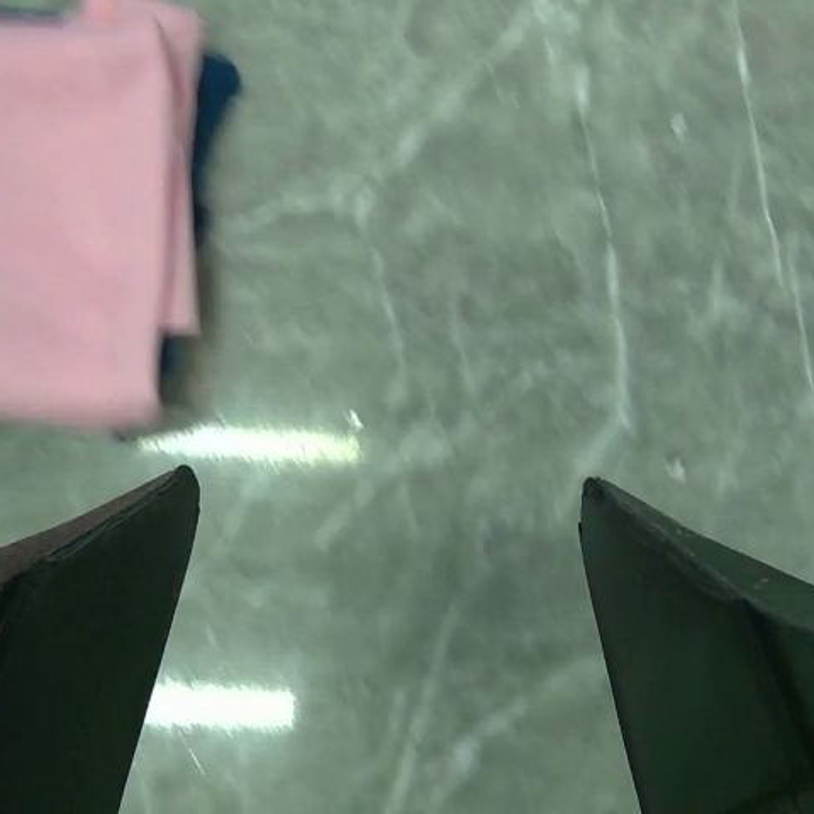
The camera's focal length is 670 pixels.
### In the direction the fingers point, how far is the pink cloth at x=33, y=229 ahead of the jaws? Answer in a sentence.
The forward distance from the fingertips along the gripper's pointing direction to the pink cloth at x=33, y=229 is 6.5in.

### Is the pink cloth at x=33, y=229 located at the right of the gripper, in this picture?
No

